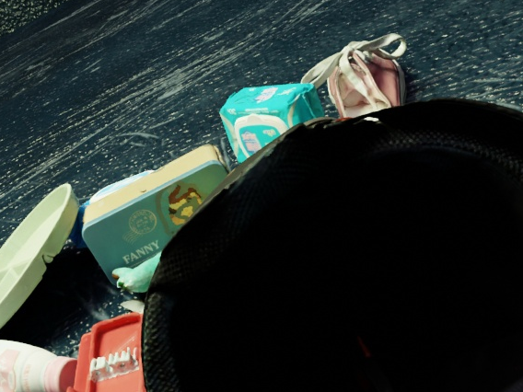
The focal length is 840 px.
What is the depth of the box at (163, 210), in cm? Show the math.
Edge pixels: (85, 245), (228, 171)
Real span ≈ 17.5 cm
Span in the image = √((228 - 85)² + (245 - 171)²) = 161 px
Depth = focal length × real span / span in the image = 840 × 17.5 / 161 = 91.3 cm
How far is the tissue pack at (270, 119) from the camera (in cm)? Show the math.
Edge pixels: (226, 135), (313, 85)
Real span ≈ 11.2 cm
Span in the image = √((313 - 226)² + (135 - 85)²) = 100 px
Depth = focal length × real span / span in the image = 840 × 11.2 / 100 = 94.1 cm
